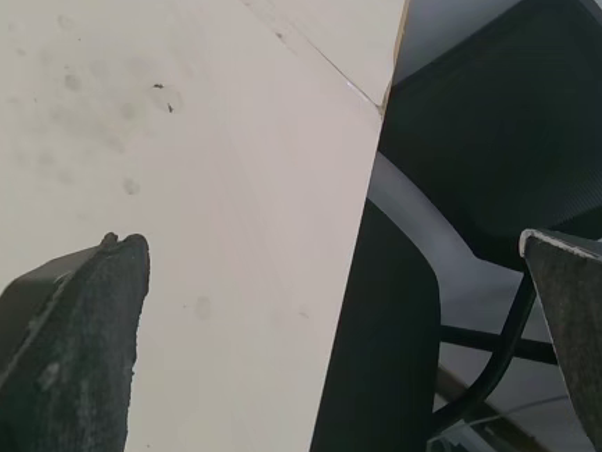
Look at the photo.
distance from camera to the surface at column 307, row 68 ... 35 centimetres
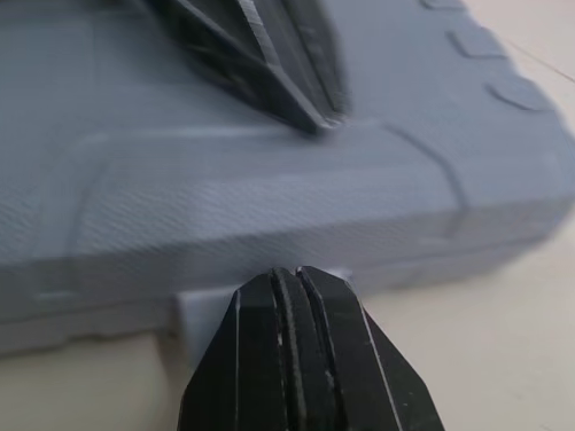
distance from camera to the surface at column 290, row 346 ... 6 centimetres
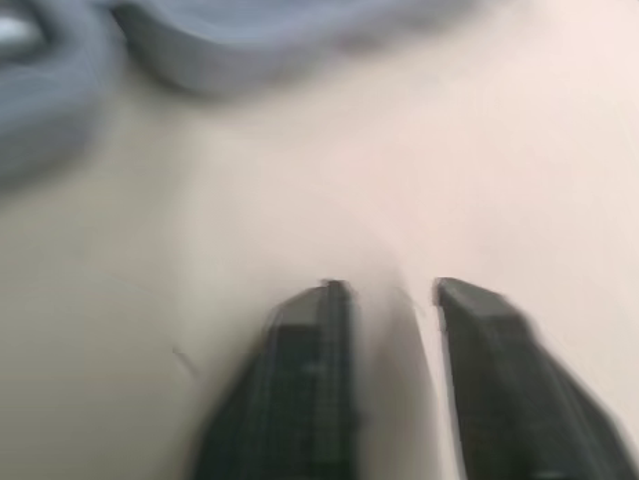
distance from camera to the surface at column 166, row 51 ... 10 centimetres
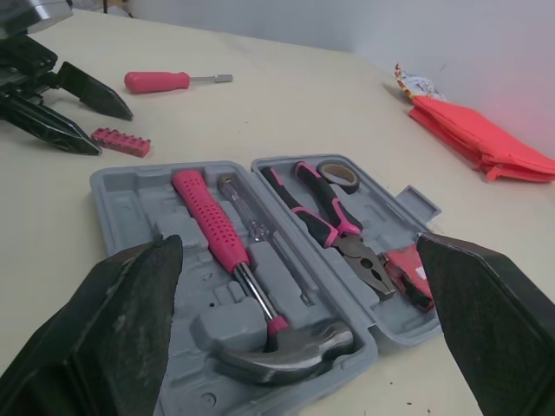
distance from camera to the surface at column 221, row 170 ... 28 centimetres
